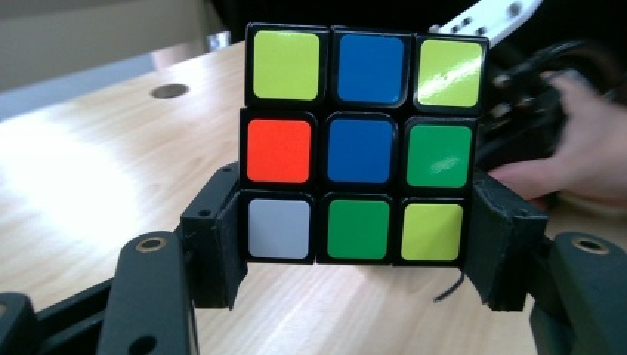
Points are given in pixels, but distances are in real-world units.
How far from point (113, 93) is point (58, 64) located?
1.214m

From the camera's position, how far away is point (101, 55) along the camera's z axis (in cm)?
140.6

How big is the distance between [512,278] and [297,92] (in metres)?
0.067

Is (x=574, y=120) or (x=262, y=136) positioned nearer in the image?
(x=262, y=136)

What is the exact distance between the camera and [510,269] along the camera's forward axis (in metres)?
0.071

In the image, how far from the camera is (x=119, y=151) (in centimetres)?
32.2

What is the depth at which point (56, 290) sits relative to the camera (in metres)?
0.200

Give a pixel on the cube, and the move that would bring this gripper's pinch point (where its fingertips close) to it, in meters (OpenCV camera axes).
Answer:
(363, 144), offset (0.003, -0.016, -0.031)

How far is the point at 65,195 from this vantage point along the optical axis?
0.269 m

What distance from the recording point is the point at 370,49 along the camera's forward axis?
0.079 metres

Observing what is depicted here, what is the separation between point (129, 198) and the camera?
0.267 metres

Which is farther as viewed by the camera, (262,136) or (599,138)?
(599,138)

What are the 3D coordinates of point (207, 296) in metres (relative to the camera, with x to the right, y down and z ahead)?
(-0.026, 0.029, 0.077)

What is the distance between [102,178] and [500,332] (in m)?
0.328

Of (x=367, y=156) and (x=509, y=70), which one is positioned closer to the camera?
(x=367, y=156)

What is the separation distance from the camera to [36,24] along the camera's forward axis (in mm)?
1203

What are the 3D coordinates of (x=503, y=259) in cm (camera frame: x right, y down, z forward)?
(4.2, 1.8, 7.0)

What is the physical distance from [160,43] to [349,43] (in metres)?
1.814
